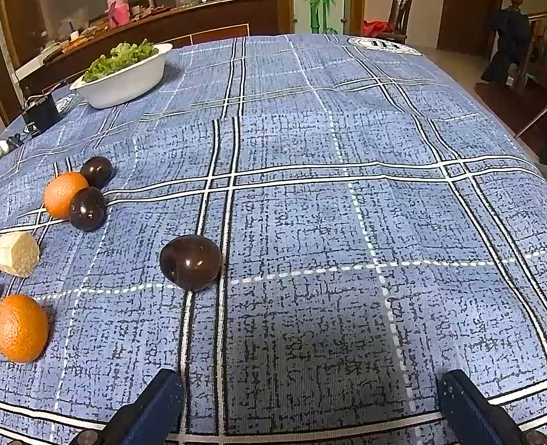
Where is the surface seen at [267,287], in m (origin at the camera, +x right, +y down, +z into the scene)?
(-0.003, 0.029, 0.133)

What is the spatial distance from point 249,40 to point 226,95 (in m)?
0.238

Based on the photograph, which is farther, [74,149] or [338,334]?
[74,149]

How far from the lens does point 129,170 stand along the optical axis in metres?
0.226

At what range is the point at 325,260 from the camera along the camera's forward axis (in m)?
0.140

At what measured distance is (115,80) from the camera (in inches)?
12.40

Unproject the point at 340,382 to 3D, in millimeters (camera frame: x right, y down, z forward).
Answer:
(24, 58, 99)

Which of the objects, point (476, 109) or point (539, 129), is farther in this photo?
point (539, 129)

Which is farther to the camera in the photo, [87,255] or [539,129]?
[539,129]

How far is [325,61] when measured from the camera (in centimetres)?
35.4

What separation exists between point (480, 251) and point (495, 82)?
3166mm

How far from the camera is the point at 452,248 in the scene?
136mm

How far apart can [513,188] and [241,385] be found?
0.200 metres

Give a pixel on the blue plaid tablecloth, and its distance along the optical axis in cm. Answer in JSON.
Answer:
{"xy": [365, 218], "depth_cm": 15.8}

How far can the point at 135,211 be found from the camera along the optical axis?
0.606ft

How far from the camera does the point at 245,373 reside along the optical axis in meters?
0.107

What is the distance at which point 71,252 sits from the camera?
0.559ft

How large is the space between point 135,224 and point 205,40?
1.037 meters

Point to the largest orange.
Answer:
(21, 329)
